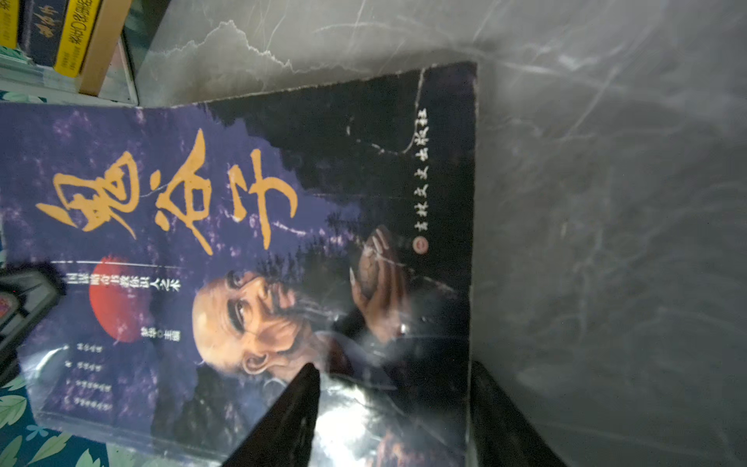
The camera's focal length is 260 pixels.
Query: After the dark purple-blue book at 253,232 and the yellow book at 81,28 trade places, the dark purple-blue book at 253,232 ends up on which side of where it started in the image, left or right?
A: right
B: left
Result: B
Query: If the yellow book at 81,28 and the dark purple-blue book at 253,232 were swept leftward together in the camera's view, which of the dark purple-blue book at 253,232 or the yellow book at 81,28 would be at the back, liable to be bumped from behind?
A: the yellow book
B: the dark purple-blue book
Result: B
